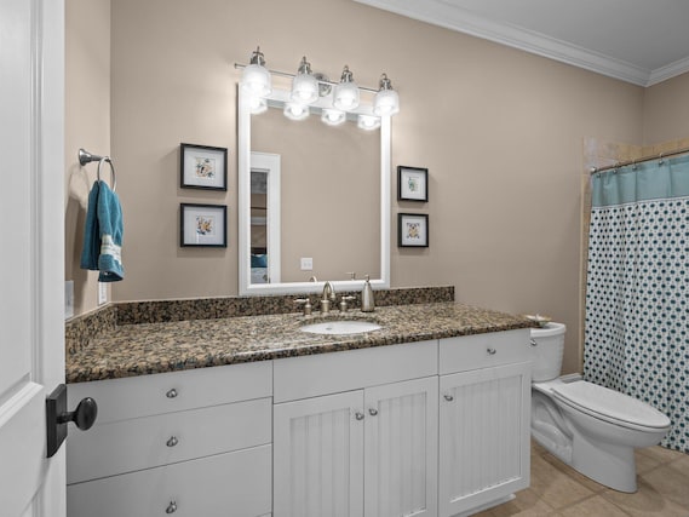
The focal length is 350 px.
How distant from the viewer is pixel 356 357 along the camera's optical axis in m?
1.29

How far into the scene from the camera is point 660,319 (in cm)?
227

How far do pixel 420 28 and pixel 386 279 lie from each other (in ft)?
4.92

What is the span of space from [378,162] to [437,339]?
3.45ft

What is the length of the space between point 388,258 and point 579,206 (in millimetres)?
1688

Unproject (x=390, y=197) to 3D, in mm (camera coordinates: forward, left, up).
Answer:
(2017, -259, 347)

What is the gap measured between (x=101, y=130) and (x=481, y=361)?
72.4 inches

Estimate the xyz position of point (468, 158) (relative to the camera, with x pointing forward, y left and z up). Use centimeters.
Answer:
(224, -77, 63)

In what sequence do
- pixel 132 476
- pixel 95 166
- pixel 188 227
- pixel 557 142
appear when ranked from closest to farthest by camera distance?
pixel 132 476
pixel 95 166
pixel 188 227
pixel 557 142

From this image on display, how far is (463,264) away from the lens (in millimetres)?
2237

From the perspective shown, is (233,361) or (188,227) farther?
(188,227)

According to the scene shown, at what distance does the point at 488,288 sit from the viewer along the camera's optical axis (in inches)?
91.2

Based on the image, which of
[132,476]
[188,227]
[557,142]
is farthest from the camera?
[557,142]

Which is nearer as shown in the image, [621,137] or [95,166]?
[95,166]

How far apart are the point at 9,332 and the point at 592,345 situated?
321 centimetres

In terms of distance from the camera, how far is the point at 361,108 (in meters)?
1.94

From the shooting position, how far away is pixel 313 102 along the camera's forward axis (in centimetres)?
181

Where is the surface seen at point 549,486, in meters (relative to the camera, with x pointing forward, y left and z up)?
(1.89, -1.07, -1.20)

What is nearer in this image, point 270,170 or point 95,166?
point 95,166

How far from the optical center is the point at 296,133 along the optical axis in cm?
182

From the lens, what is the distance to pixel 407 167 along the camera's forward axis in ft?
6.75

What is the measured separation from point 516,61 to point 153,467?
2937 millimetres

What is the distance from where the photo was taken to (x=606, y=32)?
2.38 m
